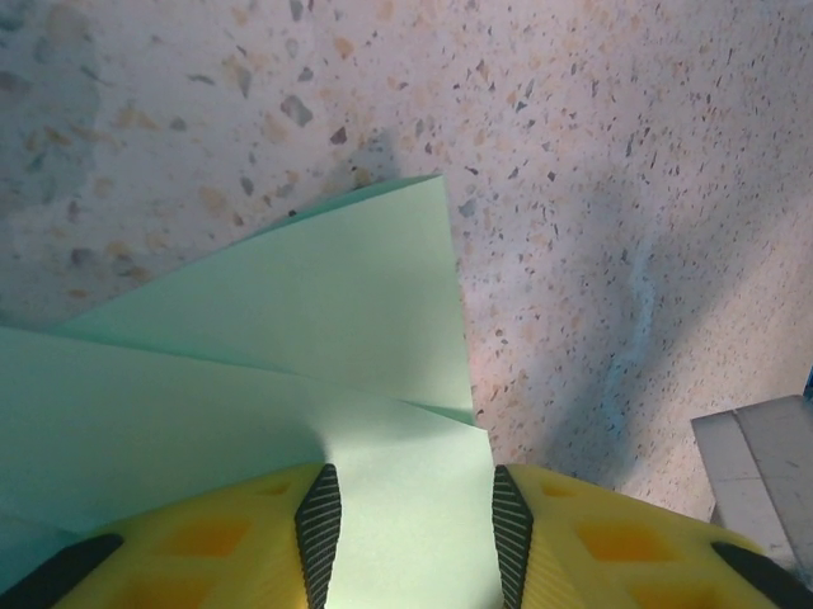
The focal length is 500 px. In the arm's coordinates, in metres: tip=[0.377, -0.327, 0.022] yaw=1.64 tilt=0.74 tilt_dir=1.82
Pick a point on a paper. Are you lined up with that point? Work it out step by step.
Paper: at (114, 432)
Where the gripper would land if lowered vertically: (383, 462)
Offset right in the picture ≈ -0.043 m
Offset up in the picture ≈ 0.026 m
Picture right, in the arm's axes = (cos(yaw), sin(yaw)) = (cos(1.64), sin(1.64)) = (-0.069, 0.998)
Picture up, in the arm's axes = (-sin(yaw), cos(yaw)) = (-0.998, -0.069)
Move = offset right × picture right + offset up × picture up = -0.043 × (-0.069, 0.998) + 0.026 × (-0.998, -0.069) = (-0.023, -0.045) m
Goal = tip + move = (0.377, -0.327) + (-0.023, -0.045) = (0.354, -0.372) m
Length of the move = √((-0.023)² + (-0.045)²) = 0.051 m
Lined up (within 0.02 m)? 0.051 ≥ 0.02, so no
